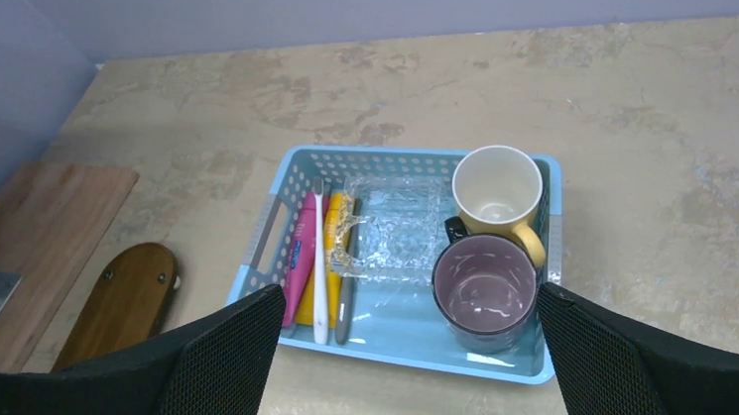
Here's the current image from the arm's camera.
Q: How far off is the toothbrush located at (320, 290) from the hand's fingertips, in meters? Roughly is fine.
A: approx 0.33 m
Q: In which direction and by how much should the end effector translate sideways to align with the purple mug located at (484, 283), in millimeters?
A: 73 mm to the right, more or less.
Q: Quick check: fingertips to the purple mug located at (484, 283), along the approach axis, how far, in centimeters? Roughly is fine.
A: About 17 cm, forward only.
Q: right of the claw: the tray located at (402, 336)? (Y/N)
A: N.
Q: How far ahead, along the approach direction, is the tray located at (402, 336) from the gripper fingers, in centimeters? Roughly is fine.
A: The tray located at (402, 336) is 14 cm ahead.
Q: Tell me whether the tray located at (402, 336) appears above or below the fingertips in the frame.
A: In the frame, the tray located at (402, 336) is below the fingertips.
